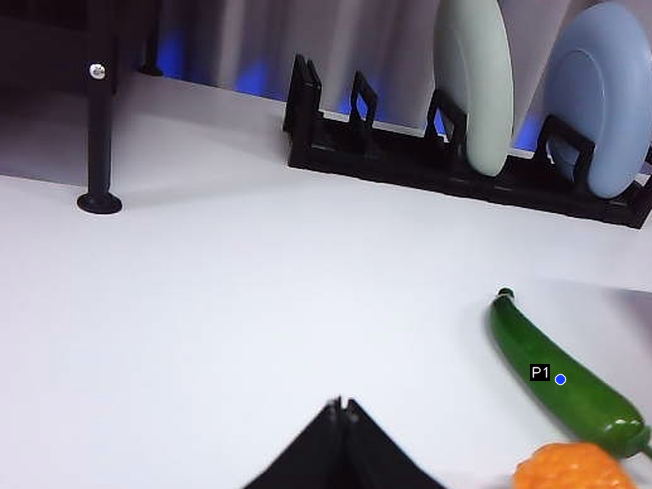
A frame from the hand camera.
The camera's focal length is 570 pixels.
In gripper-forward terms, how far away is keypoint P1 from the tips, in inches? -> 6.6
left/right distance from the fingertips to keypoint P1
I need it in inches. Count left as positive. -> -4.8
